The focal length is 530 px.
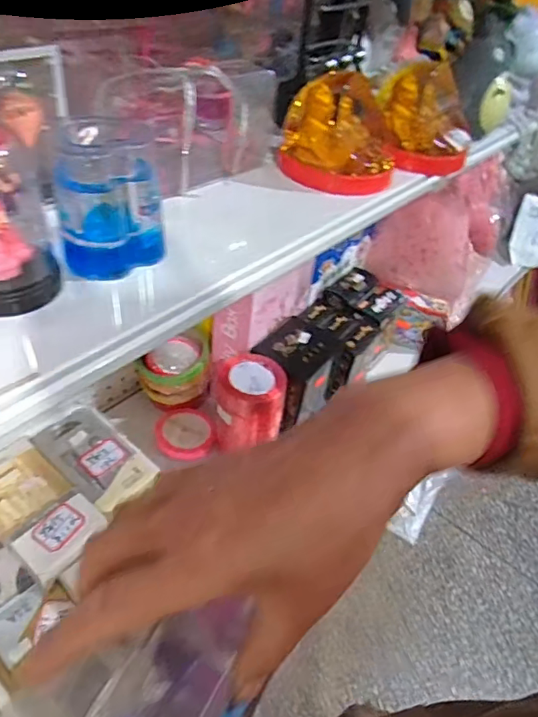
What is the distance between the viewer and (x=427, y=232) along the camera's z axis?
829 millimetres

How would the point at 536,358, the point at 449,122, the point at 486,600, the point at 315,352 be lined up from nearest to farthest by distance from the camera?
the point at 536,358 < the point at 449,122 < the point at 315,352 < the point at 486,600

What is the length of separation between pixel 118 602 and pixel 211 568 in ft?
0.12

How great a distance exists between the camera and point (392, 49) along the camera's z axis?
760mm

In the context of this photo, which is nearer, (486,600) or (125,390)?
(125,390)

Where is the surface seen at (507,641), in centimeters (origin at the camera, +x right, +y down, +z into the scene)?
(63.7, 75.5, 142.9)

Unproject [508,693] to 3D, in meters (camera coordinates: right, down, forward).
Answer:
(0.592, 0.831, 1.324)

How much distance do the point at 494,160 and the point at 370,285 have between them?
0.26 metres

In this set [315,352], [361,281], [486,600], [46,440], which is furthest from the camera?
[486,600]

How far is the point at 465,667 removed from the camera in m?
1.36

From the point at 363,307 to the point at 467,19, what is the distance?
39.7 cm

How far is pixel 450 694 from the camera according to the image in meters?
1.31

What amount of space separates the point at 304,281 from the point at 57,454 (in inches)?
15.71

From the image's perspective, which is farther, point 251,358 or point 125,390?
point 125,390

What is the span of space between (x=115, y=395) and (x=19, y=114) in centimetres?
48.4

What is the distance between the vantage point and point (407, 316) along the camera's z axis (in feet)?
2.85

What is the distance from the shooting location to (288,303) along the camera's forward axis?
753 millimetres

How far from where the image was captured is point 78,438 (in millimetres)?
648

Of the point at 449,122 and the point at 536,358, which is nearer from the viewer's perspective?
the point at 536,358

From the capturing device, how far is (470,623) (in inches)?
56.68

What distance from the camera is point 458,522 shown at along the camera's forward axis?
1663 millimetres

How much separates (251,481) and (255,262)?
0.19 meters

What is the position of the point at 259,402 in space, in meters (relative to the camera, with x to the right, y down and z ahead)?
(-0.012, 0.052, 0.640)
